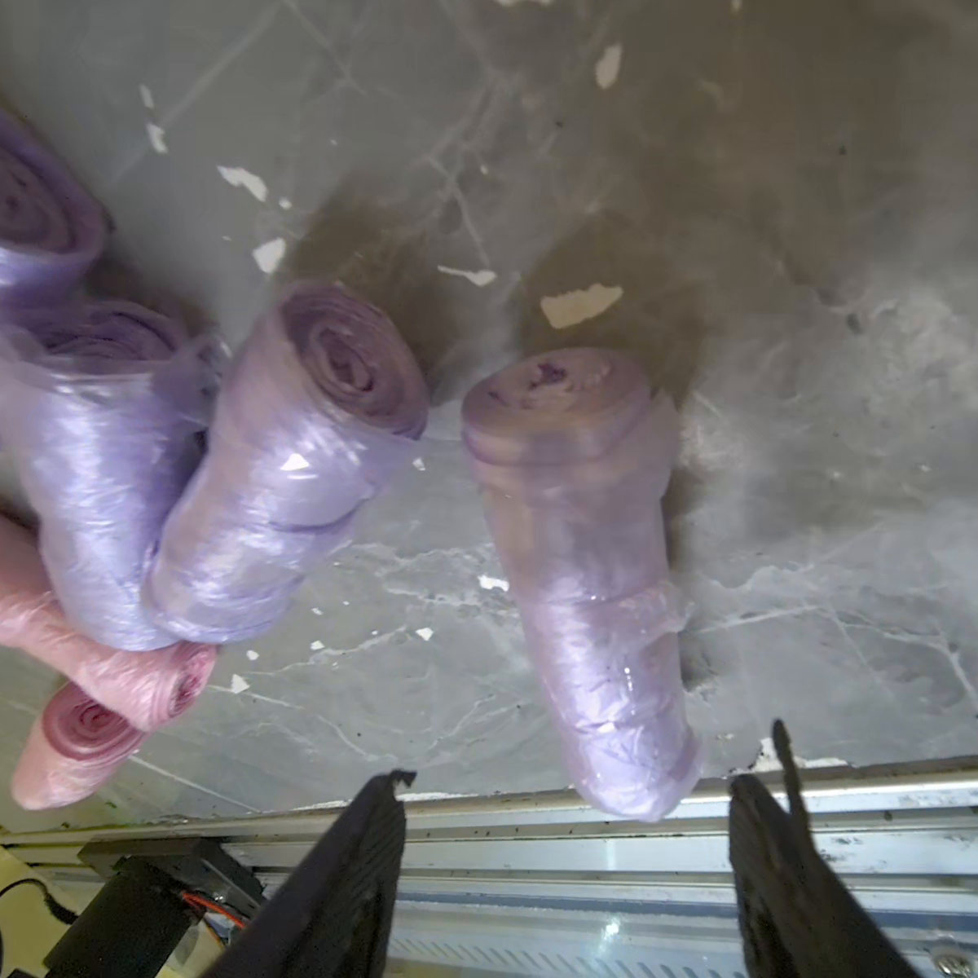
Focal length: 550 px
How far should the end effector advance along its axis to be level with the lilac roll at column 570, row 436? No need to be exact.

Approx. 2cm

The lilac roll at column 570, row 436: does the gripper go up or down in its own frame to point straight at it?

Up

